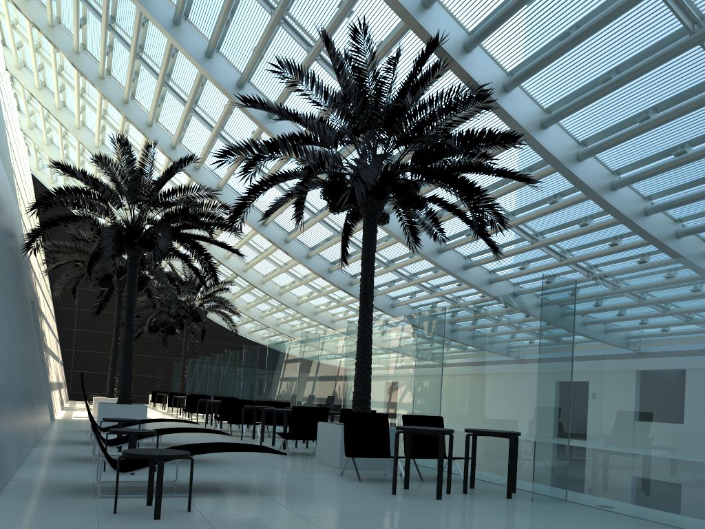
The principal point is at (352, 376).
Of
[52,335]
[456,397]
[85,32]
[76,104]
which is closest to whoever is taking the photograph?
[456,397]

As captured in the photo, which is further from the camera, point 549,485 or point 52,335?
point 52,335

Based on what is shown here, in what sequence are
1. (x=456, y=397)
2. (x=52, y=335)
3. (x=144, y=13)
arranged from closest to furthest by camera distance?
(x=456, y=397) → (x=144, y=13) → (x=52, y=335)

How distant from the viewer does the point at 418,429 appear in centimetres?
670

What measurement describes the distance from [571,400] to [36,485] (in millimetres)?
5957

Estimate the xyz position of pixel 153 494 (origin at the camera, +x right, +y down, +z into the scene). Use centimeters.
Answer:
(-191, 114, 576)

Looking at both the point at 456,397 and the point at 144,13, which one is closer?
the point at 456,397

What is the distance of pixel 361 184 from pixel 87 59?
15.6 metres

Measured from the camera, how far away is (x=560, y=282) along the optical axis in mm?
7112

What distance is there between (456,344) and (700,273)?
4.09m

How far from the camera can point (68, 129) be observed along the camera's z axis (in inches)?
949

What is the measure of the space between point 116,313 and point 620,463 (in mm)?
16564

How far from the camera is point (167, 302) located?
25.5m

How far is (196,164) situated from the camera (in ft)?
65.0

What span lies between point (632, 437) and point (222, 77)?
42.0 ft

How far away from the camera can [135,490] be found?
19.9ft

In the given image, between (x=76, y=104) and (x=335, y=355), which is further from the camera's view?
(x=76, y=104)

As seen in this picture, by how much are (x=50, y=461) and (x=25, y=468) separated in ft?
2.49

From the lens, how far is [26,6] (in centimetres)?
1813

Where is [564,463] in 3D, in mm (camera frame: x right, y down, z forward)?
(2506, 1029, 7106)

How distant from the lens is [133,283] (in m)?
13.7

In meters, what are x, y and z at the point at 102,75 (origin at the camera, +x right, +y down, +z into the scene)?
(-7.83, -9.40, 18.77)

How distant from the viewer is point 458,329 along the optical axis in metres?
9.41
